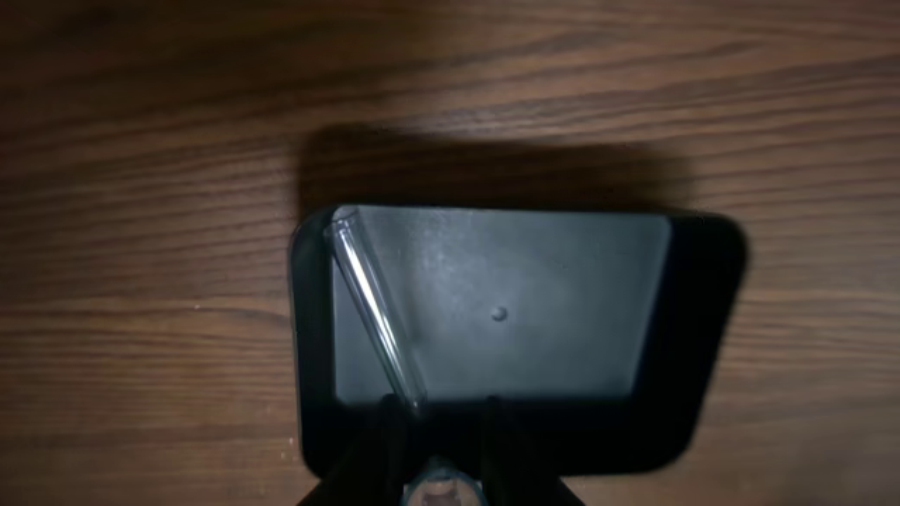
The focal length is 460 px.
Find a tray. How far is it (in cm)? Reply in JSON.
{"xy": [698, 350], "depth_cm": 20.8}
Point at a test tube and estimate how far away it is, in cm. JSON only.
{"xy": [374, 312], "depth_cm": 21.1}
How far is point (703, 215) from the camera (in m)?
0.20
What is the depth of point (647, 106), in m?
0.20
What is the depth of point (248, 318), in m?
0.21
